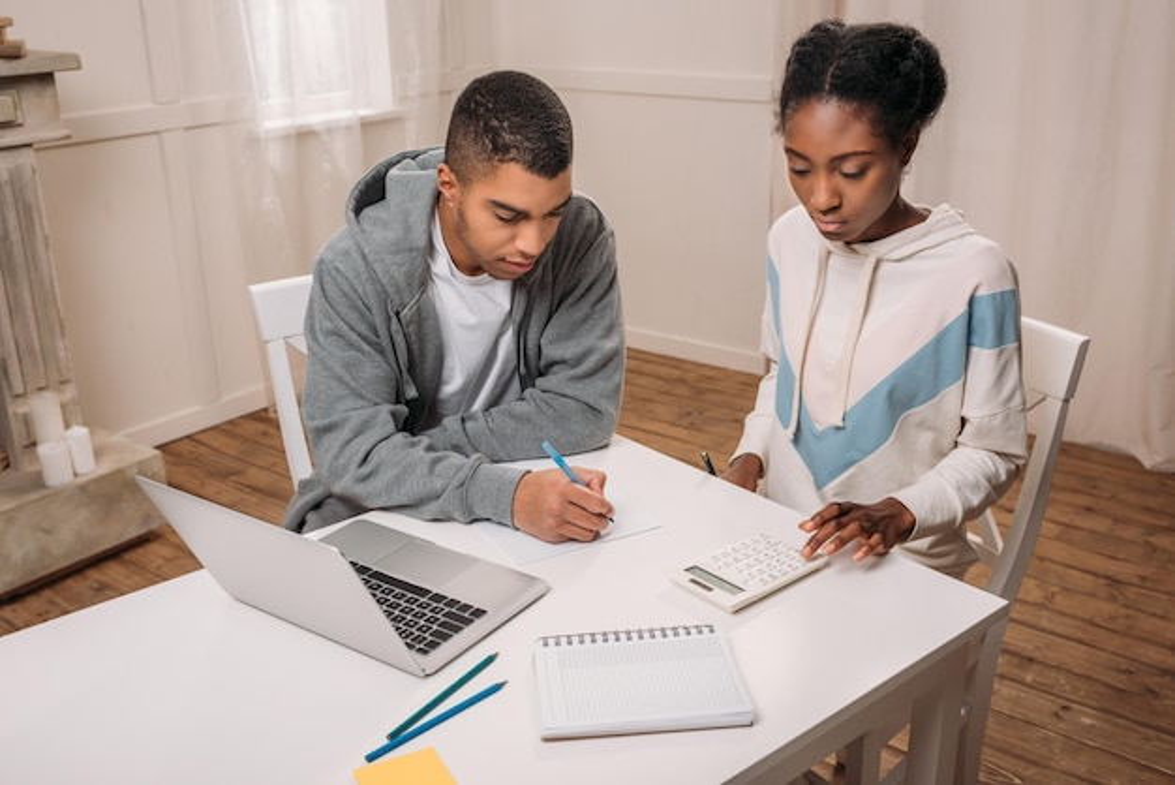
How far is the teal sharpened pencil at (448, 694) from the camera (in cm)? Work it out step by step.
Edge pixels: (387, 740), (497, 653)
True size parallel to the image plane ≈ 12.1 cm
Apparent size = √((497 - 387)² + (740 - 653)²) = 140 px
Focal length ≈ 1140 px
Depth = focal length · true size / apparent size = 1140 · 12.1 / 140 = 98.5 cm
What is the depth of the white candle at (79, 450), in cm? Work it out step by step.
Edge pixels: (75, 424), (87, 474)
True size parallel to the image plane ≈ 11.6 cm
Apparent size = √((87 - 75)² + (474 - 424)²) = 51 px
Depth = focal length · true size / apparent size = 1140 · 11.6 / 51 = 259.3 cm
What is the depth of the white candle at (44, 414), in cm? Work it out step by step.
Edge pixels: (40, 391), (51, 441)
True size parallel to the image plane ≈ 11.6 cm
Apparent size = √((51 - 40)² + (441 - 391)²) = 51 px
Depth = focal length · true size / apparent size = 1140 · 11.6 / 51 = 259.3 cm
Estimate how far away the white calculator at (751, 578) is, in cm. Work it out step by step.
Edge pixels: (673, 579), (828, 558)
True size parallel to the image plane ≈ 16.1 cm
Apparent size = √((828 - 673)² + (579 - 558)²) = 156 px
Depth = focal length · true size / apparent size = 1140 · 16.1 / 156 = 117.7 cm
